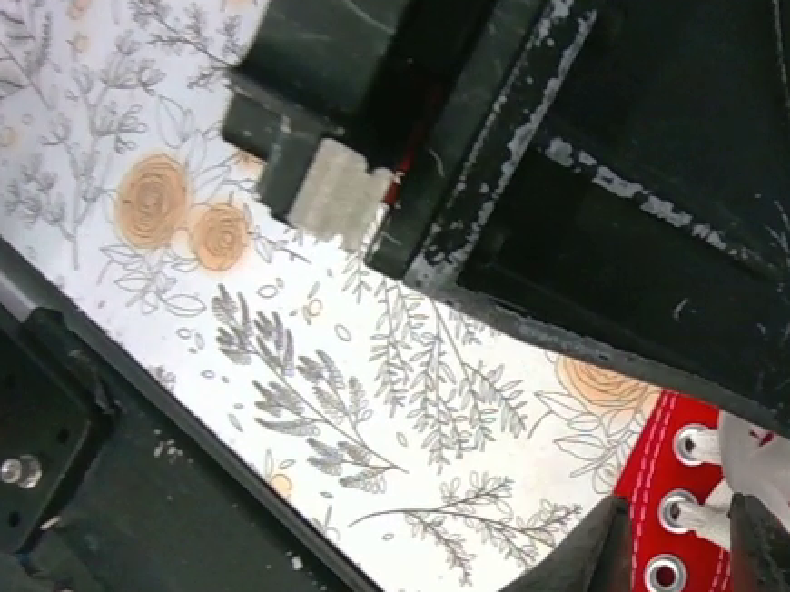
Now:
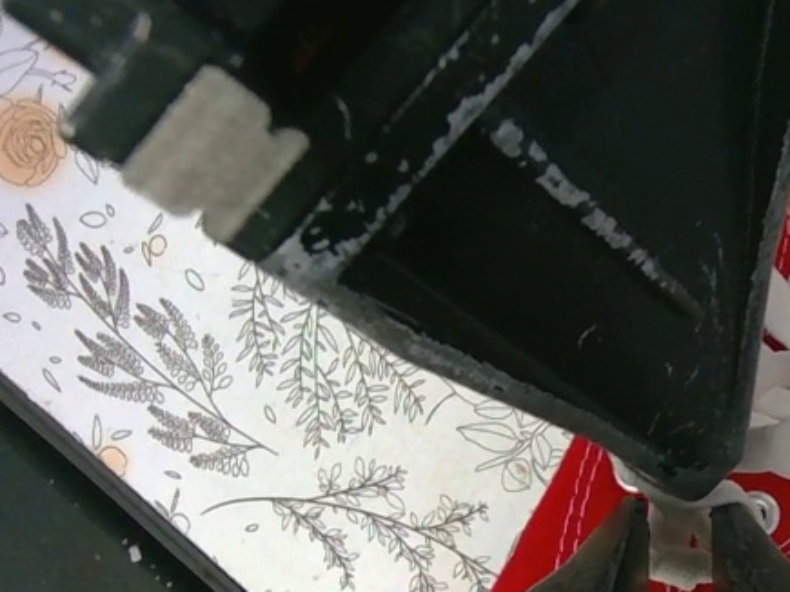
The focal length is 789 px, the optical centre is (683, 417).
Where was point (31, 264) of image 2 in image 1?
[222, 331]
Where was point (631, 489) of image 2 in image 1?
[697, 462]
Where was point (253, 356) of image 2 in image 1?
[388, 392]
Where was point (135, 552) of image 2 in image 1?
[297, 562]
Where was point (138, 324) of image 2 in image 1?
[300, 372]
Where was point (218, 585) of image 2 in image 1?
[360, 590]
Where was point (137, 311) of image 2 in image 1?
[299, 362]
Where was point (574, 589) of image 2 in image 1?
on the gripper
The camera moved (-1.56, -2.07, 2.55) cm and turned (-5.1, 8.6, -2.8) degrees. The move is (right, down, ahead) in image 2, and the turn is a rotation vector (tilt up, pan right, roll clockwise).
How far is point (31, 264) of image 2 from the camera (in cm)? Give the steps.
Same point in image 1: (222, 331)
Lens distortion: too large to triangulate
Depth by eye ≈ 24.0 cm
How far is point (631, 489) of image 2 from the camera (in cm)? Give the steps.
Same point in image 1: (697, 462)
Lens distortion: small
Without the rotation = (697, 462) rotated by (5.1, -8.6, 2.8) degrees = (577, 389)
Parallax in y = 389 - 489 = -100 px
Pixels from centre = 389 - 417 = -28 px
Depth = (focal length * move down - pixels from centre * move ahead) / parallax = (789 * (-2.07) - (-28) * 2.55) / (-100) = (-1633.23 - (-71.4)) / (-100) = -1561.83 / (-100) = 15.6 cm
